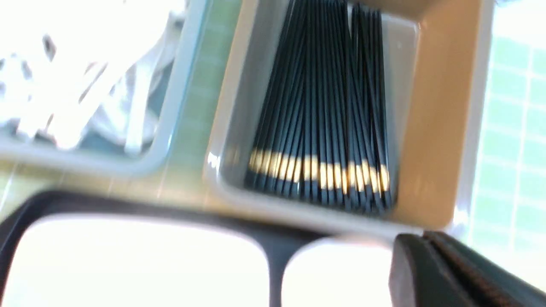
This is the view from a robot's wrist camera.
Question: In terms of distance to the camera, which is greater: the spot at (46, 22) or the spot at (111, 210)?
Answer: The spot at (111, 210)

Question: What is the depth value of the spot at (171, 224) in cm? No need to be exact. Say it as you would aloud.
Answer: Thirty-nine centimetres

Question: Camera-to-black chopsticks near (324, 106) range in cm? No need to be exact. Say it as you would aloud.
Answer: Forty-one centimetres

